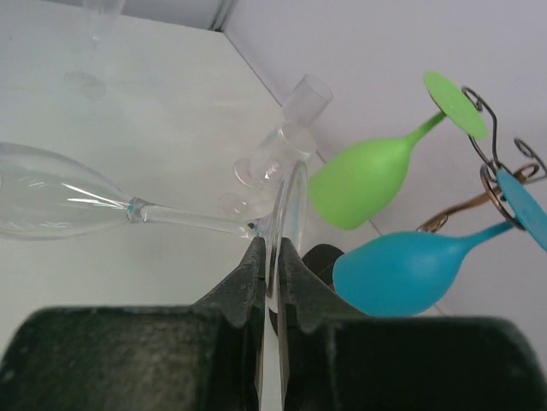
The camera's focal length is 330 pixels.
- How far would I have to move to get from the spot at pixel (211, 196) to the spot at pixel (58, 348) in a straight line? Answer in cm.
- ~51.8 centimetres.
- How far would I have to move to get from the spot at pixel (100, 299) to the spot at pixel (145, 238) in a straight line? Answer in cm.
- ~9.6 centimetres.
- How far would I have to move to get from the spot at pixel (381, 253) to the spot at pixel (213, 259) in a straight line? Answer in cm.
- ~25.7 centimetres.
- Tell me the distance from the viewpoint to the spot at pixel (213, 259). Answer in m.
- ~0.476 metres.
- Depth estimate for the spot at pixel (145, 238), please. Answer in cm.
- ~43.7 centimetres.
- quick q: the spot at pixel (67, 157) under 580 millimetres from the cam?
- Yes.
